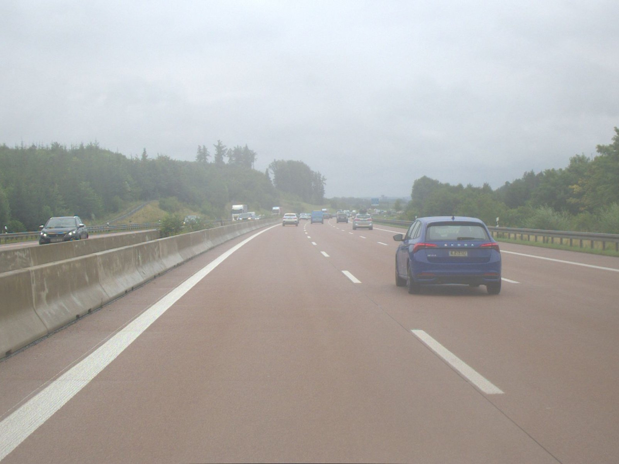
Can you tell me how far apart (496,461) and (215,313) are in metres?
12.0

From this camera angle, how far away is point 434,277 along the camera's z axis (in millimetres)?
22964

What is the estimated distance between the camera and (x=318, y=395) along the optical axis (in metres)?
11.1

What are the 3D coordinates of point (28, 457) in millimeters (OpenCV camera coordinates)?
(-1766, 1406, 8292)

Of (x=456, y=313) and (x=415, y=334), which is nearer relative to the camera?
(x=415, y=334)

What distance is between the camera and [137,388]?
457 inches

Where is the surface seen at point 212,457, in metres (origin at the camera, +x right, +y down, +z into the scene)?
(-0.61, 1.42, 8.40)

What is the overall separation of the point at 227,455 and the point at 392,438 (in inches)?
49.0

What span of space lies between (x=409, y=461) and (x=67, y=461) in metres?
2.13

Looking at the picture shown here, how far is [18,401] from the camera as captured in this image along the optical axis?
1077 centimetres

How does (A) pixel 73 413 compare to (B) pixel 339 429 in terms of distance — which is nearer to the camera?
(B) pixel 339 429

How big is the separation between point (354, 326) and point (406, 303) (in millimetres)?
4811

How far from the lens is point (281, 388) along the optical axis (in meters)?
11.7

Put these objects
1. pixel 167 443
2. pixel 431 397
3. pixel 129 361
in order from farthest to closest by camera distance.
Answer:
pixel 129 361 > pixel 431 397 > pixel 167 443

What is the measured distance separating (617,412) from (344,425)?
222cm

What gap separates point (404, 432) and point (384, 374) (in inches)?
134

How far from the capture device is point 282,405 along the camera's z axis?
1066cm

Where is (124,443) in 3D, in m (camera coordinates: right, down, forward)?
(-1.24, 1.40, 8.84)

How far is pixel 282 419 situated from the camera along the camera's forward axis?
32.7 ft

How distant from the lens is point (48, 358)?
13953mm

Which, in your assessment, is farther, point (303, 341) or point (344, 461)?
point (303, 341)

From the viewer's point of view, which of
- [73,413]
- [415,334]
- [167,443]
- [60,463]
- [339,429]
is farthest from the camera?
[415,334]

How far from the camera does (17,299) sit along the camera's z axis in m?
14.6
